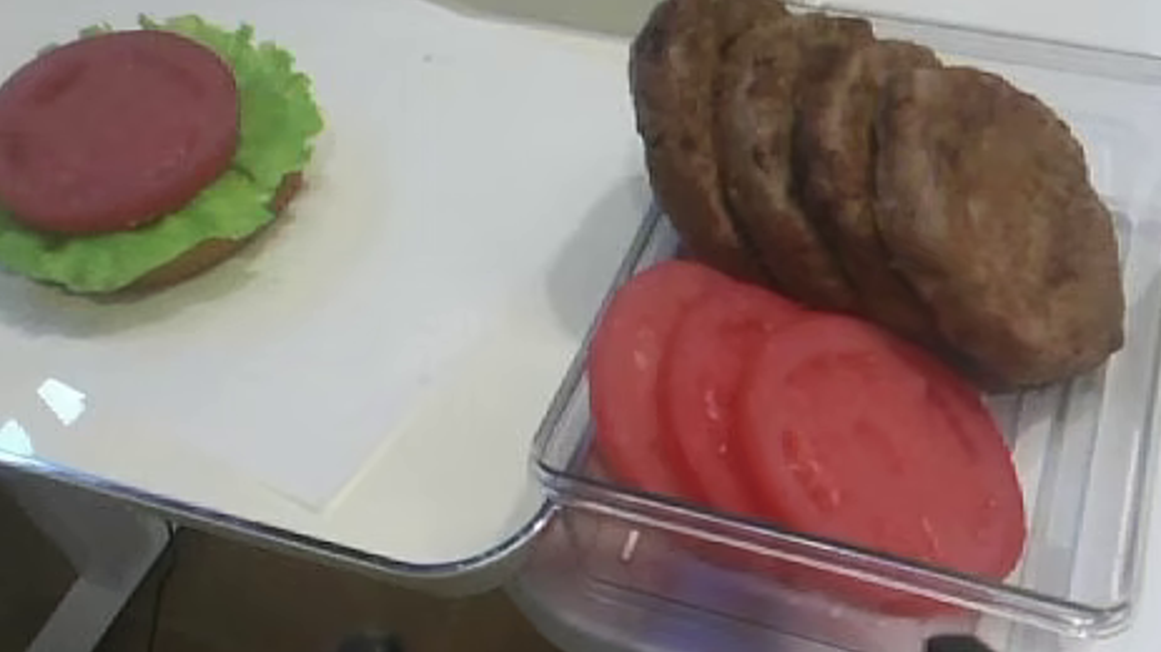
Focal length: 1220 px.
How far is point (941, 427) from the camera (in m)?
0.30
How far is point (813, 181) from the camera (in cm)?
30.8
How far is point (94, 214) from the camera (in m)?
0.35
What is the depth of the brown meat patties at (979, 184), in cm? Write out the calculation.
Real span: about 8.6 cm
Edge pixels: (934, 72), (1059, 381)
Span in the image = sqrt((1059 - 934)^2 + (381 - 72)^2) = 333 px
Depth = focal length * real span / span in the image = 1220 * 8.6 / 333 = 31.5 cm
